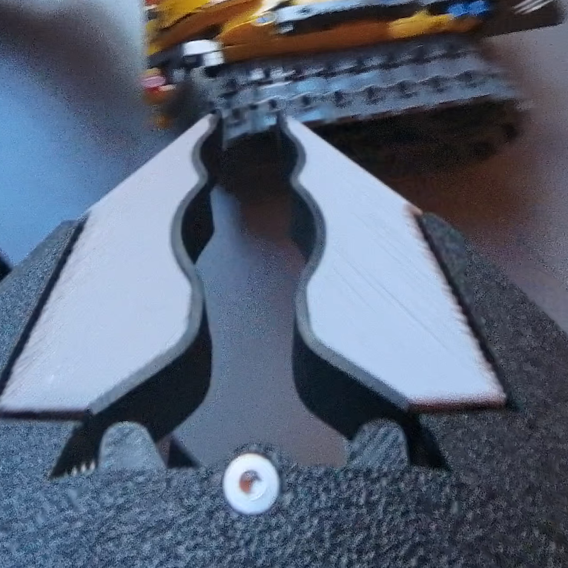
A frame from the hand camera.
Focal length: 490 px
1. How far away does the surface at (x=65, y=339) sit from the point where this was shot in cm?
7.3 centimetres
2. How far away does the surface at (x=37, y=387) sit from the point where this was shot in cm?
6.8 centimetres
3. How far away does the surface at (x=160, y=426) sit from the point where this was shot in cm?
7.7 centimetres
